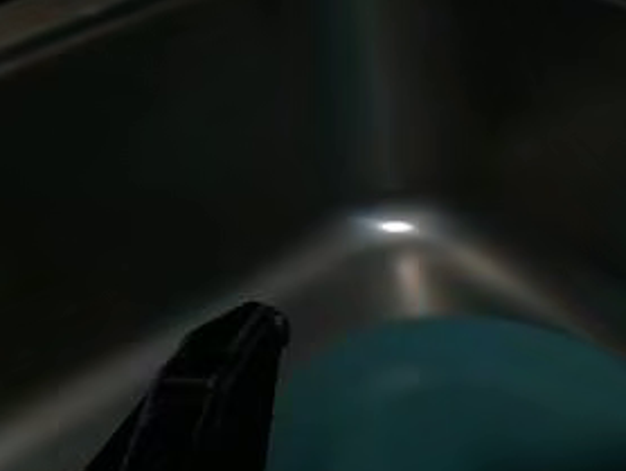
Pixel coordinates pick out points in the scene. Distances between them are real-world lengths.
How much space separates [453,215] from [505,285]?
0.05 metres

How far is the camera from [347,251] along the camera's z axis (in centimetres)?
52.3

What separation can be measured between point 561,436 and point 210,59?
0.801 feet

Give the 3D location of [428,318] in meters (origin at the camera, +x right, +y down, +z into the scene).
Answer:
(0.060, 0.042, 0.463)

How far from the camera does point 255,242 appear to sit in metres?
0.51

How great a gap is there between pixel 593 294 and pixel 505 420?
0.288 ft

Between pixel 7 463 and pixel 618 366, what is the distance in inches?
11.91

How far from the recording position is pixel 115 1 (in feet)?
1.39

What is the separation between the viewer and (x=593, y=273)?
456 millimetres

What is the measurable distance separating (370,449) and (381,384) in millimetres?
35

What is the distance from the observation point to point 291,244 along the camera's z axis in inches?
20.40

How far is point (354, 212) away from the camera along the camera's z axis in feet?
1.71

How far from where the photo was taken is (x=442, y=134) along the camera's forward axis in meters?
0.49

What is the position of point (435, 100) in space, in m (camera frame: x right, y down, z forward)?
(0.066, -0.072, 0.482)

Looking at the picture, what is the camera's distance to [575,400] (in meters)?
0.42

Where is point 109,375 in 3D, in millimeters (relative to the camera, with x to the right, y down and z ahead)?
(-105, 73, 492)

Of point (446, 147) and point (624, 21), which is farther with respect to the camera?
point (446, 147)

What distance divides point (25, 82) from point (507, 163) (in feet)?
0.77

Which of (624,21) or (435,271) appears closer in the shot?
(624,21)

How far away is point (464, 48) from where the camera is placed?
454 millimetres
